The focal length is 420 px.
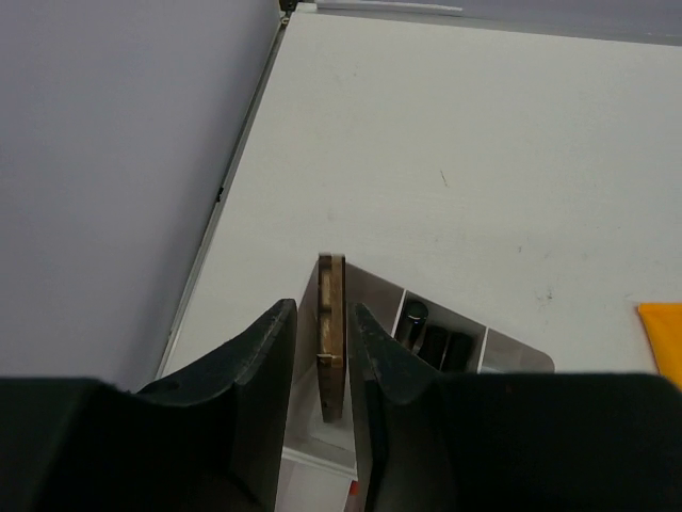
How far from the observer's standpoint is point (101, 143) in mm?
266

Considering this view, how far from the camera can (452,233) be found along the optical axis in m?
0.354

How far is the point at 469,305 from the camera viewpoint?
13.00 inches

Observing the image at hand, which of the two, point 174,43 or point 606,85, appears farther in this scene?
point 606,85

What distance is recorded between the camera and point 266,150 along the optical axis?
40.4cm

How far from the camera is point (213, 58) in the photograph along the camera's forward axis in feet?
1.243

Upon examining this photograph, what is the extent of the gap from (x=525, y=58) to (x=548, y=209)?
6.83 inches

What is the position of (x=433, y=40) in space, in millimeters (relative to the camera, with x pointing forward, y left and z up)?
(437, -102, 235)

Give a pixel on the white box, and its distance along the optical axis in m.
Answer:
(512, 353), 0.260 m

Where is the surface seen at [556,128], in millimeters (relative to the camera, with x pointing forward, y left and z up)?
(383, -204, 124)

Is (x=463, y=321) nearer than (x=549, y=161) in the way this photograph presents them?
Yes

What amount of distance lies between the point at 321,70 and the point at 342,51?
0.034m

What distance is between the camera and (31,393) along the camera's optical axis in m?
0.033

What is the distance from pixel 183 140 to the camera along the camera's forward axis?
356 mm

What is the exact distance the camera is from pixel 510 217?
1.164ft

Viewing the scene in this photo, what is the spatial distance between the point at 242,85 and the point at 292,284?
0.233 metres

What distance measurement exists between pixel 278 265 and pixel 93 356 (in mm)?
154

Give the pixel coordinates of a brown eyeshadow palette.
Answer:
(333, 320)

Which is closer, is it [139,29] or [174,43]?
[139,29]
